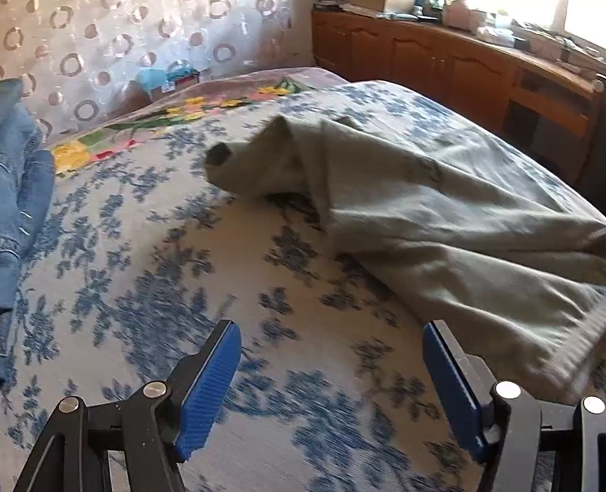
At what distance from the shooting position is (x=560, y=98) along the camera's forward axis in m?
0.793

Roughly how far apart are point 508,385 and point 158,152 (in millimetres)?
339

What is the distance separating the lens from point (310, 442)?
12.1cm

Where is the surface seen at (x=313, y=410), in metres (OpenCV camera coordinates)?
(0.004, 0.074, 0.131)

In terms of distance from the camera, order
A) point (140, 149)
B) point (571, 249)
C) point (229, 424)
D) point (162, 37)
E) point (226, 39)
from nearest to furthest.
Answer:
point (229, 424) < point (571, 249) < point (140, 149) < point (162, 37) < point (226, 39)

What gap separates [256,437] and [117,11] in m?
2.008

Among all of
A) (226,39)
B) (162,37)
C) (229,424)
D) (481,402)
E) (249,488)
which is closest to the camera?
(481,402)

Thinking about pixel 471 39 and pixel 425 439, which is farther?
pixel 471 39

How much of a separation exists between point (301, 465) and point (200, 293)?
10.9 centimetres

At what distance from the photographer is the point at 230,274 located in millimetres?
188

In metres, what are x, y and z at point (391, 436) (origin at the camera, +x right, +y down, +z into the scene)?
(0.037, 0.084, 0.119)

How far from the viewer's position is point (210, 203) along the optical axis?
0.235 meters

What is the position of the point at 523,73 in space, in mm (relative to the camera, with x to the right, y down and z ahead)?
(826, -673, 881)

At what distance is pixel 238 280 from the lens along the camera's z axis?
0.605 ft

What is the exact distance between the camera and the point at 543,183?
24.0cm

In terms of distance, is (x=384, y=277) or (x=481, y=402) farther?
(x=384, y=277)

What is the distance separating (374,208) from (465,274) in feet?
0.206

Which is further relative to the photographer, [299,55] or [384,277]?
[299,55]

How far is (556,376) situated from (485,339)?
0.130 ft

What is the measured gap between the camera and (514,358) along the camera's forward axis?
11.3 centimetres

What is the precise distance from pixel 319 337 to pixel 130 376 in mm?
104

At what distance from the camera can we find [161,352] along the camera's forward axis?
15.3 centimetres

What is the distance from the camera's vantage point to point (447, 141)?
278mm
